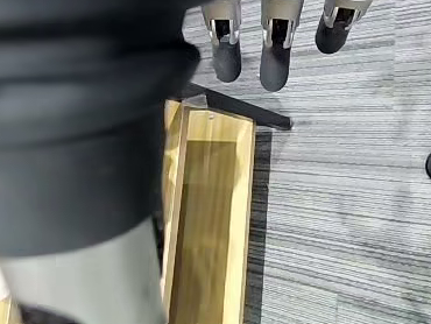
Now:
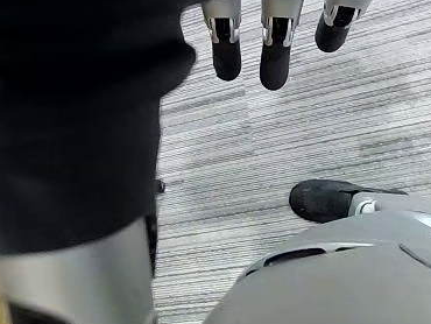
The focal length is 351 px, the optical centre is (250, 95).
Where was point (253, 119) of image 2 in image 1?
[398, 72]
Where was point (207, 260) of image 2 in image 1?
[324, 202]
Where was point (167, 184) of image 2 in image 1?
[294, 123]
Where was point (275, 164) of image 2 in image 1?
[415, 124]
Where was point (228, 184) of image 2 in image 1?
[358, 134]
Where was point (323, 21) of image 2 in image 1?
on the gripper
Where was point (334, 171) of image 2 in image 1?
out of view
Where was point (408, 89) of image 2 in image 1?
out of view
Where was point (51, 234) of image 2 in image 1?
on the gripper
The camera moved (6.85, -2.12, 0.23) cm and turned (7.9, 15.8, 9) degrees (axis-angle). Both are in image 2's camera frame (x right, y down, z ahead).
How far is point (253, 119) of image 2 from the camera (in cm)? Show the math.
In image 1: (398, 72)
Lens distortion: small
Corrected for the turn = (398, 72) rotated by (-7.9, -15.8, -9) degrees = (292, 107)
Disparity in x = 292 - 253 = 39 px
Pixels from centre = 292 - 250 = 42 px
Depth = (focal length * move right - pixels from centre * move ahead) / disparity = (351 * 6.85 - 42 * 0.23) / 39 = (2404.35 - 9.66) / 39 = 2394.69 / 39 = 61.4 cm
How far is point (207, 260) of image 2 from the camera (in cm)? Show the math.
In image 1: (324, 202)
Lens distortion: small
Corrected for the turn = (324, 202) rotated by (-7.9, -15.8, -9) degrees = (248, 248)
Disparity in x = 248 - 207 = 41 px
Pixels from centre = 248 - 250 = -2 px
Depth = (focal length * move right - pixels from centre * move ahead) / disparity = (351 * 6.85 - (-2) * 0.23) / 41 = (2404.35 - (-0.46)) / 41 = 2404.81 / 41 = 58.7 cm
